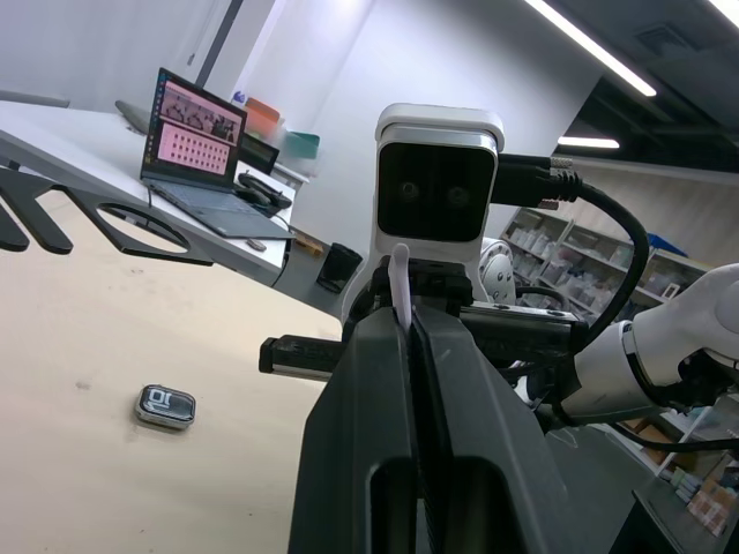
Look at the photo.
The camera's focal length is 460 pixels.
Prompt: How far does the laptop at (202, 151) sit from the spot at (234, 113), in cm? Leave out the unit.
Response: 13.2

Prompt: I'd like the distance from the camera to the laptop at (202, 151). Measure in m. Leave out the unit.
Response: 1.005

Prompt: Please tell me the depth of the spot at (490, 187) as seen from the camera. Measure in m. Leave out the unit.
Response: 0.166

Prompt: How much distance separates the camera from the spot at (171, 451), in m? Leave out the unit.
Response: 0.307

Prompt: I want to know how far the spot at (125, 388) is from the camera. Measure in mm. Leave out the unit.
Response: 341

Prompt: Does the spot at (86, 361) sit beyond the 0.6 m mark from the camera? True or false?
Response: false

